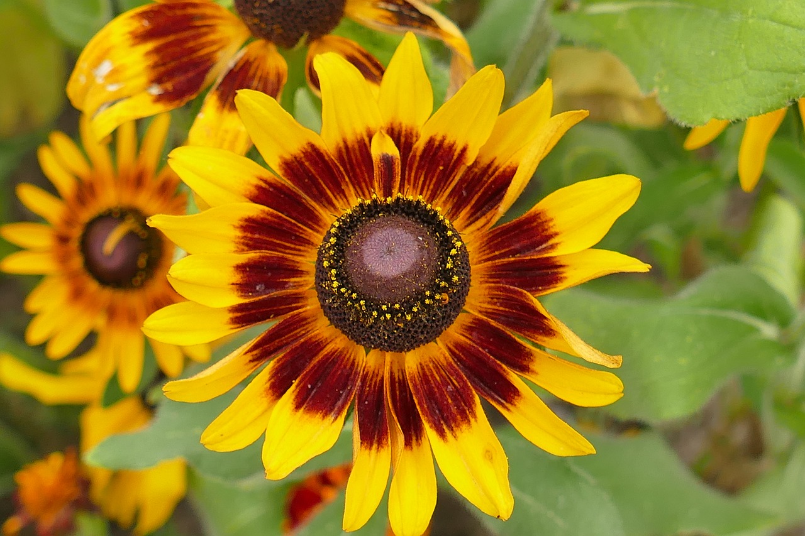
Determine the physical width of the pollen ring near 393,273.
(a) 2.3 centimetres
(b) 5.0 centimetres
a
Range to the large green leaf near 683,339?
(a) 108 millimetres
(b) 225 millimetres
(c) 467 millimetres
b
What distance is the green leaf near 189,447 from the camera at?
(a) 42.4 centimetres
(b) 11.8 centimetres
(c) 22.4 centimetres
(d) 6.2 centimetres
c
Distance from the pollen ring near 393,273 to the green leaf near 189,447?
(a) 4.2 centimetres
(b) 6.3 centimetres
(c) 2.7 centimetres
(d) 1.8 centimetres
b
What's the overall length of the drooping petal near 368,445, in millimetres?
26 millimetres
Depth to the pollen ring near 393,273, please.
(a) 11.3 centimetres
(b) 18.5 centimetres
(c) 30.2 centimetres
b
